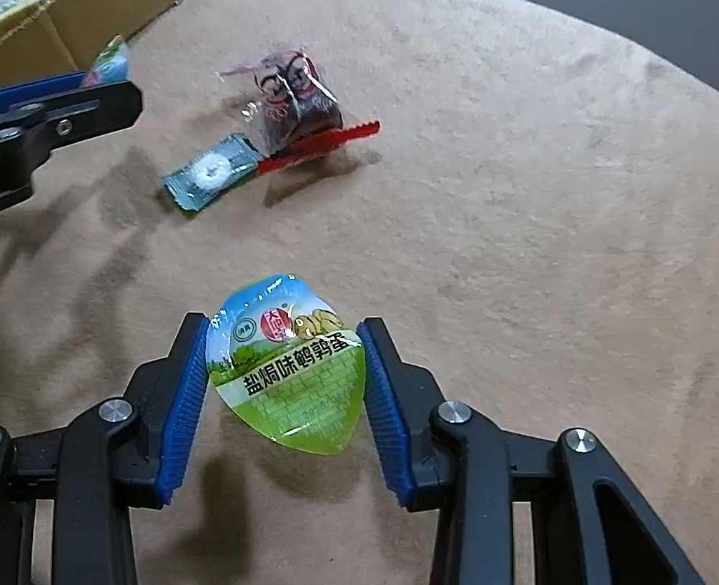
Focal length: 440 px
- Can you tell how far the small teal sachet at (x=212, y=174) is from the camera in metres? Leave out the unit.
= 0.183
- how far apart the small teal sachet at (x=212, y=174) and the point at (x=71, y=153)
Use metres. Leave out the unit.
= 0.091
- In the actual world, the green quail egg cup at (x=294, y=372) is how far from the point at (x=276, y=206) in metres? Leave out the unit.
= 0.095
- Who's farther from the camera here, the green quail egg cup at (x=294, y=372) or the tan cloth at (x=527, y=194)?
= tan cloth
- Let me check the distance from the tan cloth at (x=527, y=194) to the point at (x=632, y=144). Use metres. Leave out the unit.
= 0.082
- Between the point at (x=464, y=220) and the point at (x=468, y=527), which is at greater depth?
= point at (x=464, y=220)
